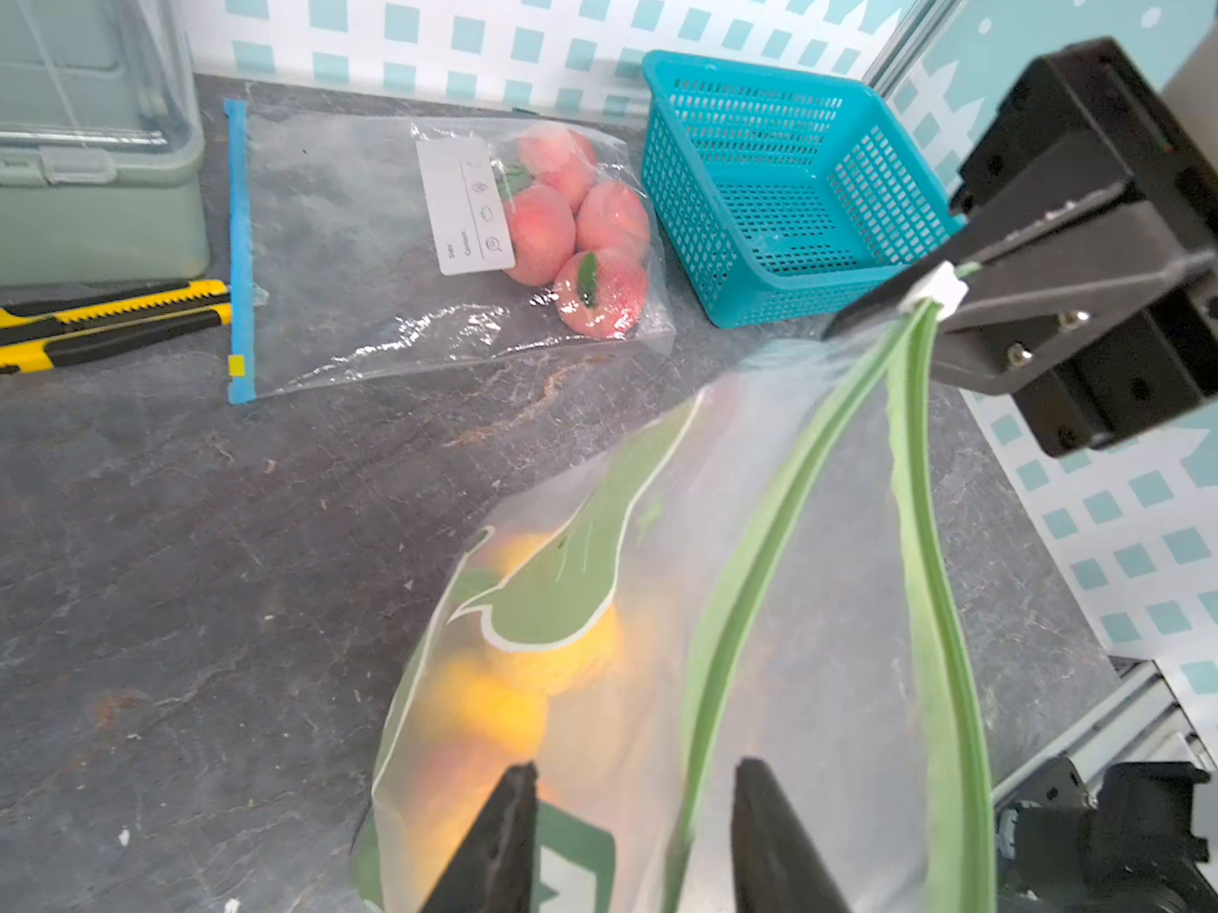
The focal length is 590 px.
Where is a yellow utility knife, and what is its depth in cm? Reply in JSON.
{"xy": [28, 337], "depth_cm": 33.0}
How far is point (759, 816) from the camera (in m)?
0.080
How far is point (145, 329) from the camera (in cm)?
36.1
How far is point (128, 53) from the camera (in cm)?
27.4
